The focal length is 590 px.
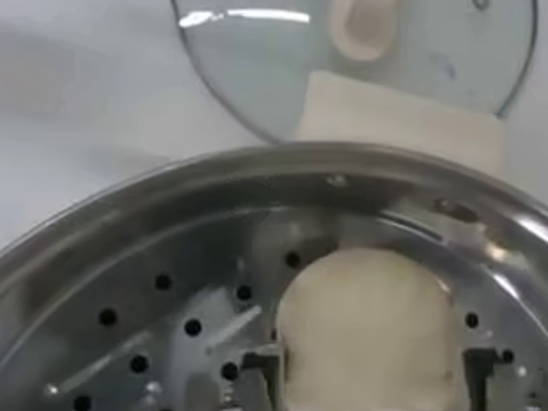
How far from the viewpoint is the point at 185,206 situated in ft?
0.813

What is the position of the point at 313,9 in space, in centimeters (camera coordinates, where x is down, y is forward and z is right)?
(-14.6, 44.1, 3.0)

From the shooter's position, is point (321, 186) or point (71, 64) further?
point (71, 64)

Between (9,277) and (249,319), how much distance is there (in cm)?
10.0

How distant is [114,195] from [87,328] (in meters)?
0.054

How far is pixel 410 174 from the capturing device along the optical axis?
234mm

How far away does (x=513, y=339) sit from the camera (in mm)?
240

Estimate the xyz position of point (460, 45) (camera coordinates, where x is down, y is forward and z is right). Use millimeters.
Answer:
(-124, 443, 145)

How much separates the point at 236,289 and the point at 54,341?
7.4 cm

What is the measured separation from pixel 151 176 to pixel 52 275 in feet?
0.186

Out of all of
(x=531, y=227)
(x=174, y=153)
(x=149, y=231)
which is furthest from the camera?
(x=174, y=153)

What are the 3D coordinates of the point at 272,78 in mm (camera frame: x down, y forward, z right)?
(-91, 426, 0)

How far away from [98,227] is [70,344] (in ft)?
0.154

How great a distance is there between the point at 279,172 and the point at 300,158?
11 millimetres

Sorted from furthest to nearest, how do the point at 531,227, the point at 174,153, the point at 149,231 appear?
the point at 174,153 > the point at 149,231 > the point at 531,227

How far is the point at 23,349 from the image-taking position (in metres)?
0.229

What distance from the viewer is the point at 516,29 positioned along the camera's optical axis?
17.71 inches

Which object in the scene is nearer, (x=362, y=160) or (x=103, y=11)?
(x=362, y=160)

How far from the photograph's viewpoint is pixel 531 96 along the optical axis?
438 millimetres

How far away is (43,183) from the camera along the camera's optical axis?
0.402 metres

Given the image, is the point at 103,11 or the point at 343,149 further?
the point at 103,11

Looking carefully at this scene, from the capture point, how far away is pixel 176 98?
0.420 meters

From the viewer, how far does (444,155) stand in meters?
0.235
